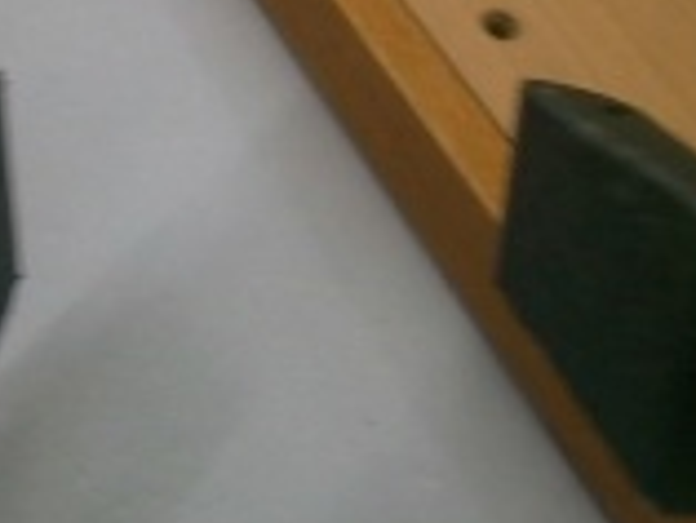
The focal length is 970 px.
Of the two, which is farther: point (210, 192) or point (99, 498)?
point (210, 192)

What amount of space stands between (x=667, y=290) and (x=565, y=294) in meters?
0.015

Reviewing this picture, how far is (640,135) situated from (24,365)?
8.3 cm

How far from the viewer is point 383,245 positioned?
14.9 cm

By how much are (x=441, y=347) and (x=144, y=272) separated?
4.4 centimetres

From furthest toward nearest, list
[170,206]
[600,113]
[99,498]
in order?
[170,206] → [99,498] → [600,113]

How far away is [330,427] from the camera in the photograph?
13.5cm

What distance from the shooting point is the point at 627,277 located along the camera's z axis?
0.088 meters

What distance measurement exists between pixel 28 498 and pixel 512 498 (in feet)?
0.210

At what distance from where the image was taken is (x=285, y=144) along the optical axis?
0.500 feet

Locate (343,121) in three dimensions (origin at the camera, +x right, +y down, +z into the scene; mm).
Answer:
(-1, -22, 155)

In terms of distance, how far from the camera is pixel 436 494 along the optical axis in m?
0.134

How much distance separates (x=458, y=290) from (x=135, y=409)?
2.00 inches

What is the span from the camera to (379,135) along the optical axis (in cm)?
14.7

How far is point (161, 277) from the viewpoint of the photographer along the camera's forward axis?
0.138m

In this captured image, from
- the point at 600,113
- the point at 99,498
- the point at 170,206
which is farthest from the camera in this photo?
the point at 170,206

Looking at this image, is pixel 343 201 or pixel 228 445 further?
pixel 343 201

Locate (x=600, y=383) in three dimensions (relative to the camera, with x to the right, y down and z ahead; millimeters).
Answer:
(22, 11, 93)

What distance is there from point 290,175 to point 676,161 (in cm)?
7.2

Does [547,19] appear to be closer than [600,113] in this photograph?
No

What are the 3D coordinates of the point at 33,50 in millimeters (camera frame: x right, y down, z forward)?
(-51, -34, 149)

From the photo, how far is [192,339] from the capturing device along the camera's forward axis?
5.33 inches

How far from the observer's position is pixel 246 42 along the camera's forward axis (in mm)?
159
